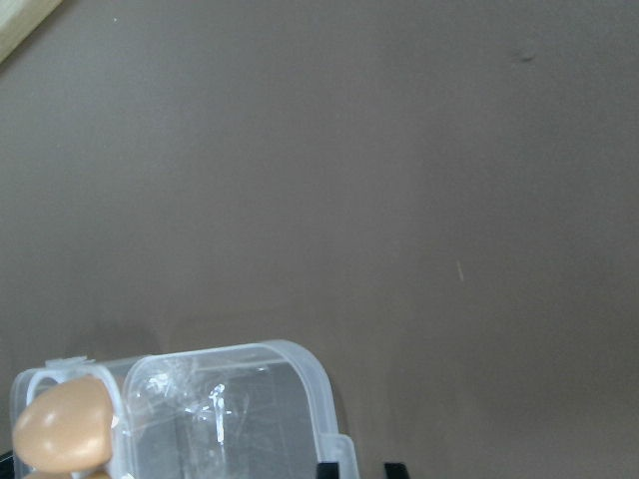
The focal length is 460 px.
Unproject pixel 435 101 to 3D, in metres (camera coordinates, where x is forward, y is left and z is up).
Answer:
(0.168, -0.042, 0.050)

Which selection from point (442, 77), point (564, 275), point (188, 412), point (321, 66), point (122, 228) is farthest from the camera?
point (122, 228)

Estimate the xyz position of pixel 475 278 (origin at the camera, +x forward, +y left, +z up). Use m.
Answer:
(0.160, -0.054, -0.014)

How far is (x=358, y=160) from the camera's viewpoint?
0.185 metres

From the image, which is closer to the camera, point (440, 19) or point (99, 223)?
point (440, 19)

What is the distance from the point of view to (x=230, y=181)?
0.734 ft

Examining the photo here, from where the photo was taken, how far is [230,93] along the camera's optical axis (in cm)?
22.4

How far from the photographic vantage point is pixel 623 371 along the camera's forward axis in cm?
13.6

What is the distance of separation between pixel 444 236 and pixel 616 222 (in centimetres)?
5.2

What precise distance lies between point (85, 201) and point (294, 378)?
0.618ft

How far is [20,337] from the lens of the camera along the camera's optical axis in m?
0.340

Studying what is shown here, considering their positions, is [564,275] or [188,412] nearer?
[564,275]

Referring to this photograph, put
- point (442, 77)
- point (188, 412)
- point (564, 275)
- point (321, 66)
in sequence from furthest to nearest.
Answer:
1. point (188, 412)
2. point (321, 66)
3. point (442, 77)
4. point (564, 275)

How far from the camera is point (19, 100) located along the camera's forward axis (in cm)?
34.3

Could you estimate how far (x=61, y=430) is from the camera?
202 mm

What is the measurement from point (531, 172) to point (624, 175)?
0.026 m

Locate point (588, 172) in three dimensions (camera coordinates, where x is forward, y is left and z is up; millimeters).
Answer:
(141, -82, 20)

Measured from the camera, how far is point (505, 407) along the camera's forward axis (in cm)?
15.4

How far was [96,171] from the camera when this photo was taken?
0.287m

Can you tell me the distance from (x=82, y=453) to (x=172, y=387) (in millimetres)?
45

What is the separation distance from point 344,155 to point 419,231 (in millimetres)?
45

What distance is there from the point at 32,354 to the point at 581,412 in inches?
13.52
